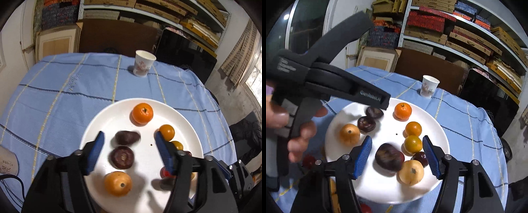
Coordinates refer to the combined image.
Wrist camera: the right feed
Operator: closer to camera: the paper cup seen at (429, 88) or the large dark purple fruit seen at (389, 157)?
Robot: the large dark purple fruit
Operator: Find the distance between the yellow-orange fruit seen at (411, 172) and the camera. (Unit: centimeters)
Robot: 13.3 centimeters or so.
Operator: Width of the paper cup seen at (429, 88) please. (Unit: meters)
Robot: The paper cup seen at (429, 88): about 0.060 meters.
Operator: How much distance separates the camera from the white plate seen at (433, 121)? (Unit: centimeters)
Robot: Maybe 25.0 centimeters.
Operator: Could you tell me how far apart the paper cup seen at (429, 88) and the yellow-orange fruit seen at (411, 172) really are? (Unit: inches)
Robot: Close to 12.8 inches.
